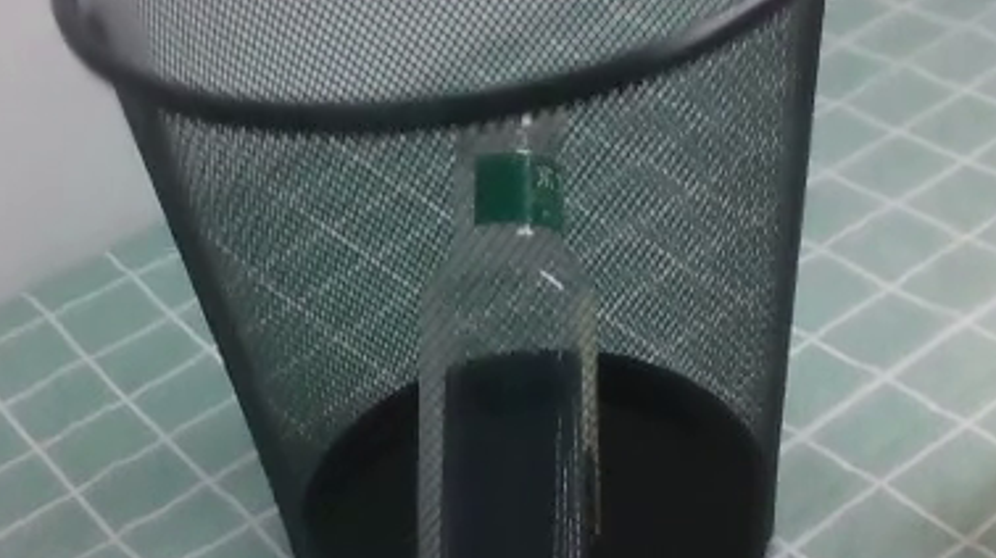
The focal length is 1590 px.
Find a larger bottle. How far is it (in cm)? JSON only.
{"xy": [507, 406], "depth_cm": 50.2}
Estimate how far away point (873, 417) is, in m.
0.63
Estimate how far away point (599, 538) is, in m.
0.53
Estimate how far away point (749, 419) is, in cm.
53.5
